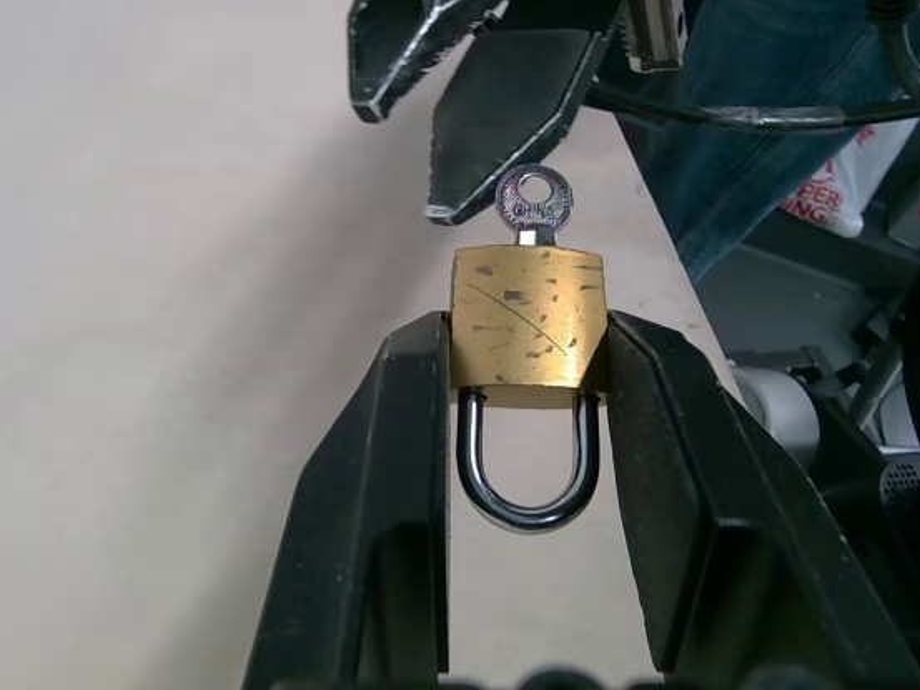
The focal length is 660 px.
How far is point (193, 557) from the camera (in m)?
0.170
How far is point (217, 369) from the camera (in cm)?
20.5
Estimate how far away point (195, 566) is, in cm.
16.8
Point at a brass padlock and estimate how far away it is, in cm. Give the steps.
Position in the image: (526, 298)
Endpoints: (529, 167), (529, 531)
Span in the image = 531 - 167 = 364 px
Physical span ≈ 5.6 cm
Depth = focal length × physical span / span in the image = 660 × 5.6 / 364 = 10.2 cm
